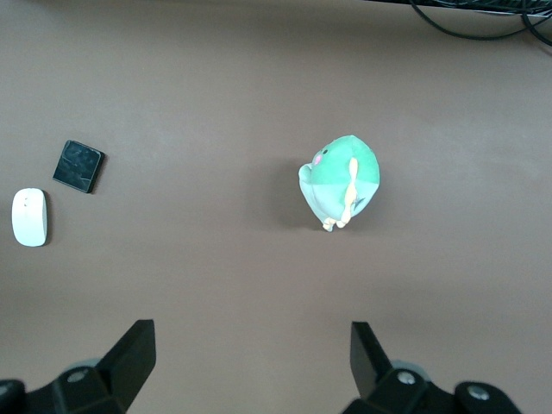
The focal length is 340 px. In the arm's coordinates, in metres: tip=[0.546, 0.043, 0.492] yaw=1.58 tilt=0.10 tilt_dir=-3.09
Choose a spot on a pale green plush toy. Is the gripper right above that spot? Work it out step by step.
Pale green plush toy: pixel (340, 181)
Spot straight below the gripper: (271, 233)
Gap right in the image ~ 0.101 m
Gap up in the image ~ 0.090 m
Image right, in the arm's axes = (cos(yaw), sin(yaw)) = (cos(1.58), sin(1.58)) = (-0.009, 1.000)
Image up, in the arm's axes = (-sin(yaw), cos(yaw)) = (-1.000, -0.009)
Move = gap right * image right + gap up * image up = 0.101 * (-0.009, 1.000) + 0.090 * (-1.000, -0.009) = (-0.091, 0.100) m
New position = tip + move = (0.546, 0.043) + (-0.091, 0.100) = (0.455, 0.143) m
Length of the move = sqrt((-0.091)**2 + 0.100**2) = 0.135 m
Lined up (within 0.02 m)? 0.135 >= 0.02, so no
